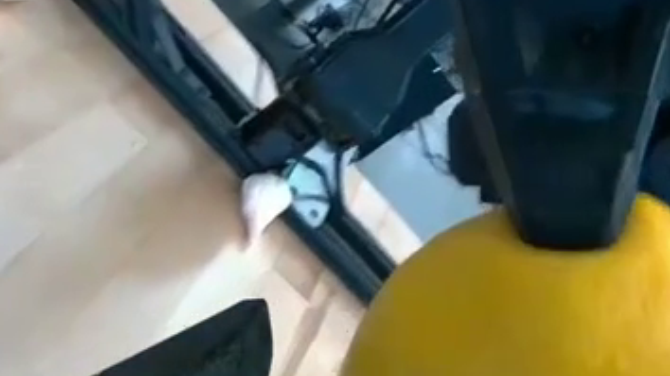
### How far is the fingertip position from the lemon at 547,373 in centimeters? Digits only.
2

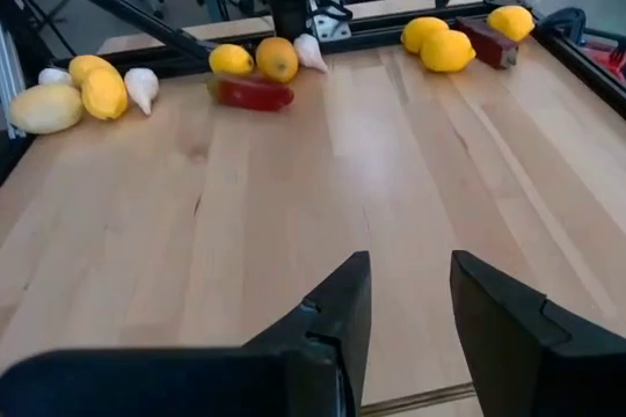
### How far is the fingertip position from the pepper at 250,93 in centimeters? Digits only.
43

